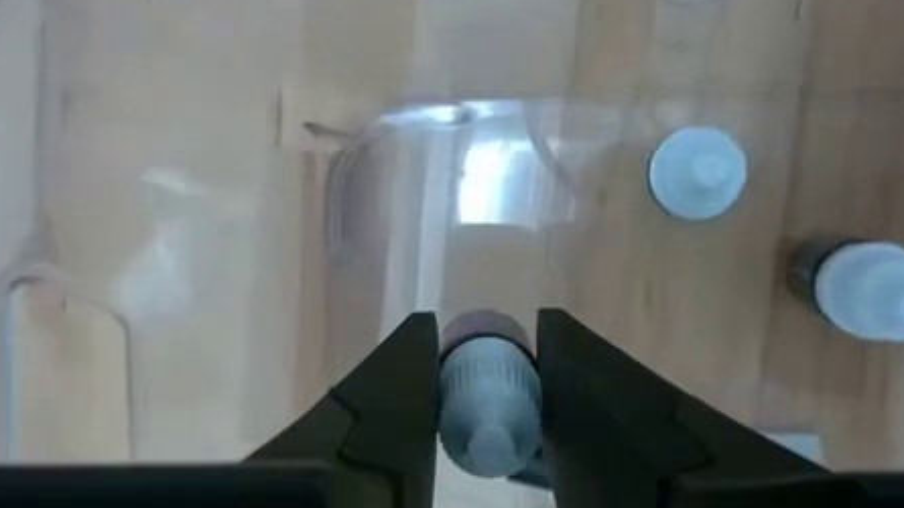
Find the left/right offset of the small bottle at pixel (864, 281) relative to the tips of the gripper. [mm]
right 67

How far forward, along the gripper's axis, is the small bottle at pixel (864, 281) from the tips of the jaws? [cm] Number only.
1.1

